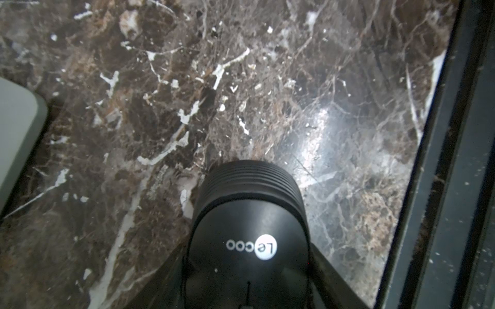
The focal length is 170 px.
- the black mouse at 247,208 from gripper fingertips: 3.8 cm
